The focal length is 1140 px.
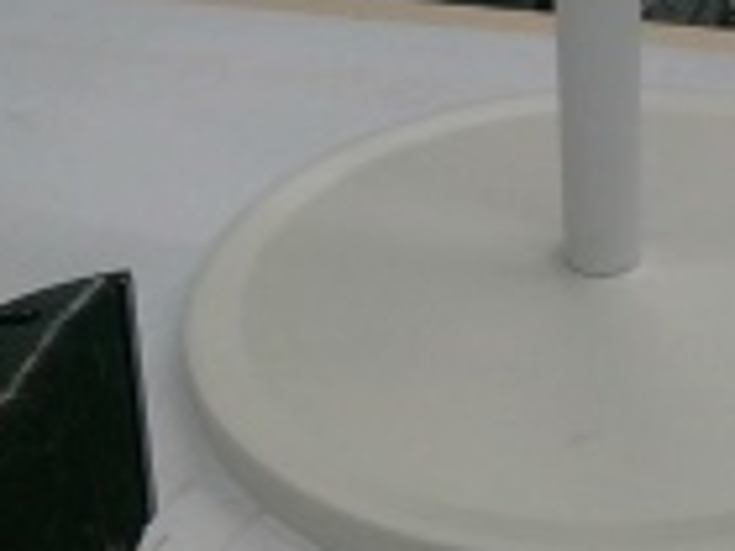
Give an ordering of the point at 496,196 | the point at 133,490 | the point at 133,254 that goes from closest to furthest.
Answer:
the point at 133,490 < the point at 496,196 < the point at 133,254

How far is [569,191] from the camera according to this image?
0.873 ft

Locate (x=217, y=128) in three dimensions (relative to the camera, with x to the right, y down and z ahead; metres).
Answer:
(-0.052, -0.051, 0.405)

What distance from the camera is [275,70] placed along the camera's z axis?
44.9cm

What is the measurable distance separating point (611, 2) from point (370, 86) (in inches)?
7.66

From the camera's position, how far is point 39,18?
54.2 cm

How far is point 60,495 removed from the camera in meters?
0.084

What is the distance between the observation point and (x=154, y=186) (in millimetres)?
373

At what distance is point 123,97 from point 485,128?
6.37 inches

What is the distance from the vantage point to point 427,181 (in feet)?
1.059

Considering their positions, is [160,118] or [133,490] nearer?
[133,490]

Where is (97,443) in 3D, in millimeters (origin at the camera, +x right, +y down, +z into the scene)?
(-21, 13, 91)

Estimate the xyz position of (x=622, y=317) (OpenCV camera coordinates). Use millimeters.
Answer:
(58, 9, 254)

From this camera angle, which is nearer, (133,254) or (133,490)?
(133,490)

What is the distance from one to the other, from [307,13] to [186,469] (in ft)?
0.980

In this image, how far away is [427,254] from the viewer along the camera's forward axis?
29.0 centimetres

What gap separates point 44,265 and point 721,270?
19.1 cm

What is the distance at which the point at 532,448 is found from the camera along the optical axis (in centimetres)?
22.1

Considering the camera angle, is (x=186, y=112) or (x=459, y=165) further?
(x=186, y=112)

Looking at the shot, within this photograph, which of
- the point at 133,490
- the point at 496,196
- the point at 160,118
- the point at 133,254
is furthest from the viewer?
the point at 160,118

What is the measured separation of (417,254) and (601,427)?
82 millimetres

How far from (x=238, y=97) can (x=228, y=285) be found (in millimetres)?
157

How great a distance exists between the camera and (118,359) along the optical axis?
9.7 cm
